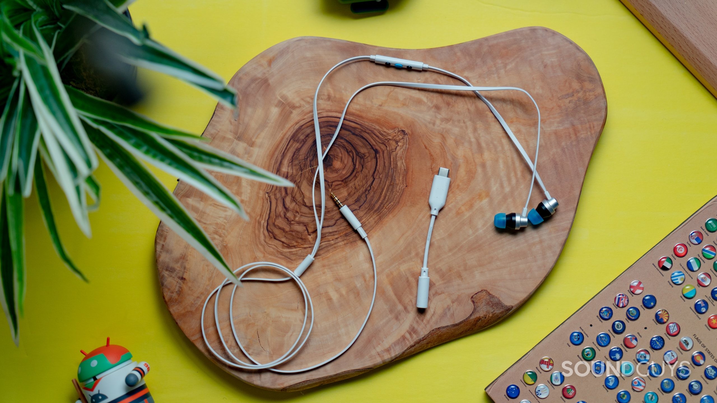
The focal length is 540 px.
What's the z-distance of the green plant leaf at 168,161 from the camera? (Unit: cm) roughly 31.9 cm
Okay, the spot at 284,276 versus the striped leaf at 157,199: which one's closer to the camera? the striped leaf at 157,199
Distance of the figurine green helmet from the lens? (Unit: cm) roughly 43.6 cm
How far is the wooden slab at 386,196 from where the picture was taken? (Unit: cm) roughly 47.0 cm
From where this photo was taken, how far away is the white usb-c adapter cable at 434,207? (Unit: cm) roughly 46.3 cm
